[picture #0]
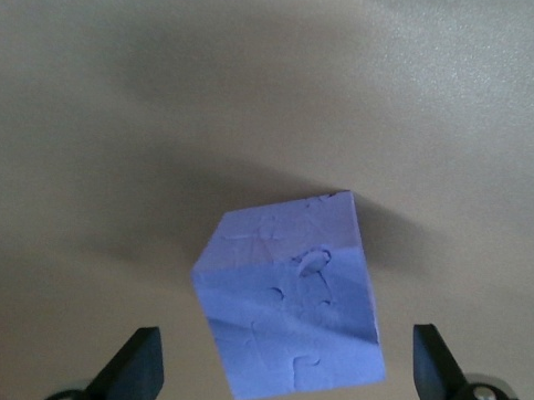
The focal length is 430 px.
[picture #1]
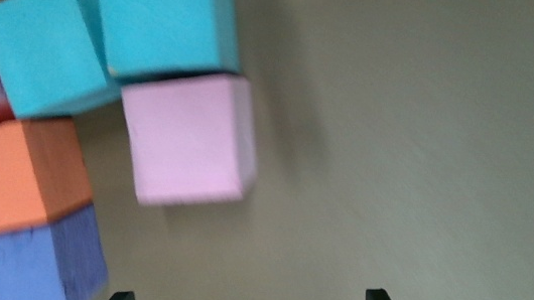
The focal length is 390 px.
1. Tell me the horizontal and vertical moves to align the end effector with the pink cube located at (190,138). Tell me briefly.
That's 3.5cm to the left and 6.2cm up.
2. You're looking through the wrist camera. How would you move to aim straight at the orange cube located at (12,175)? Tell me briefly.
Shift it 14.0cm to the left and 4.0cm up.
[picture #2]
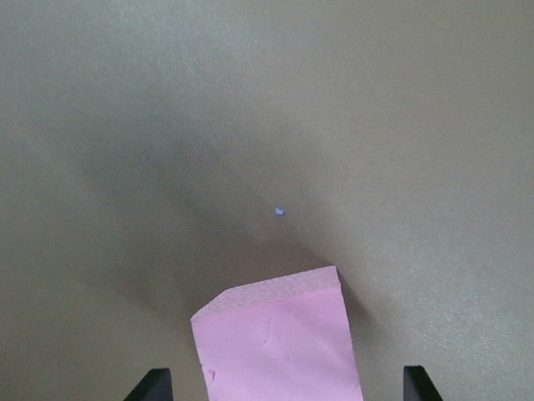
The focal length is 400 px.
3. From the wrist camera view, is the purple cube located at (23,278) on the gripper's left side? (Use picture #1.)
Yes.
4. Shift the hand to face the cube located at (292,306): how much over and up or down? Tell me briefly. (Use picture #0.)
That's 0.2cm to the right and 1.4cm up.
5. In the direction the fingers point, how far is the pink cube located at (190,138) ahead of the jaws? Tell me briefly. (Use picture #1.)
5.3cm.
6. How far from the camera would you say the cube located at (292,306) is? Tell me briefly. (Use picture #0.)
Depth: 15.3cm.
